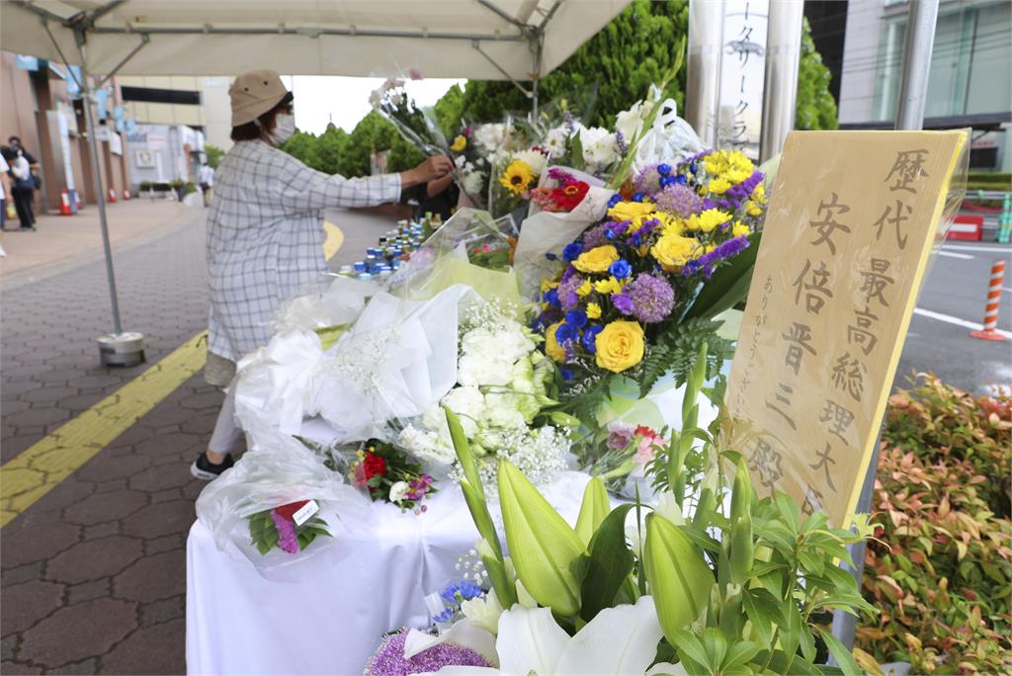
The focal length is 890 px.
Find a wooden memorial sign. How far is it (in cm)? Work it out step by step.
Pixel: (834, 306)
Opposite edges: (786, 492), (880, 133)
Span in the image = sqrt((880 - 786)^2 + (492 - 133)^2) = 371 px
Physical span: about 56.4 cm
Distance from the camera = focal length * physical span / span in the image = 890 * 56.4 / 371 = 135.3 cm
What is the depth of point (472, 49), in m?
5.042
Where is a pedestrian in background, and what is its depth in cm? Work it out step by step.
Pixel: (269, 235)
Opposite edges: (200, 477), (291, 92)
Span in the image = sqrt((291 - 200)^2 + (477 - 92)^2) = 396 px
Physical span: about 151.8 cm
Distance from the camera = focal length * physical span / span in the image = 890 * 151.8 / 396 = 341.2 cm
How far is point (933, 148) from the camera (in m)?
1.266
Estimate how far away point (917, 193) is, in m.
1.275
